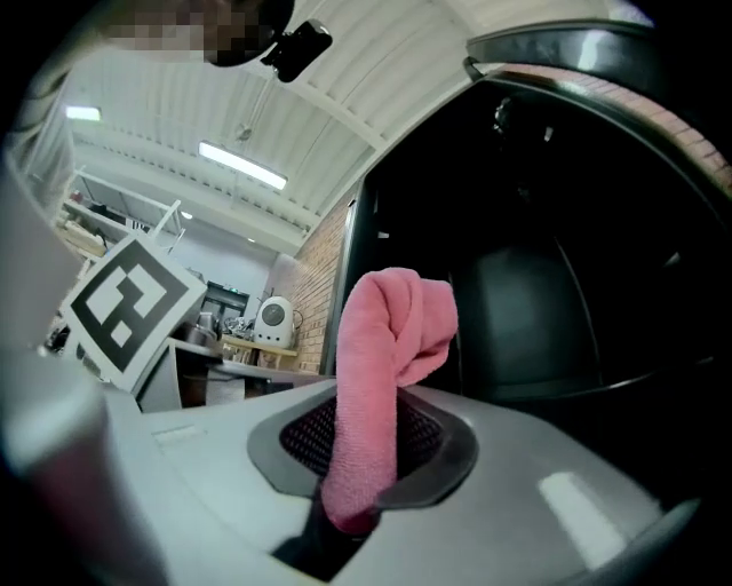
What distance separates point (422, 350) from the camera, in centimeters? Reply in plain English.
In this image, the depth of point (422, 350) is roughly 9.6 cm.
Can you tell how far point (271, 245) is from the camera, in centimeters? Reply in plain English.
In camera coordinates, point (271, 245) has a depth of 281.2 cm.
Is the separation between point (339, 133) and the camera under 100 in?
yes
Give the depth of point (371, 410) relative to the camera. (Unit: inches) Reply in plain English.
Point (371, 410) has a depth from the camera of 2.6 in.
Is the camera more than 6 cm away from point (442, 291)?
yes
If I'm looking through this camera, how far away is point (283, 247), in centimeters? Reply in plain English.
The distance from the camera to point (283, 247) is 286.8 cm.
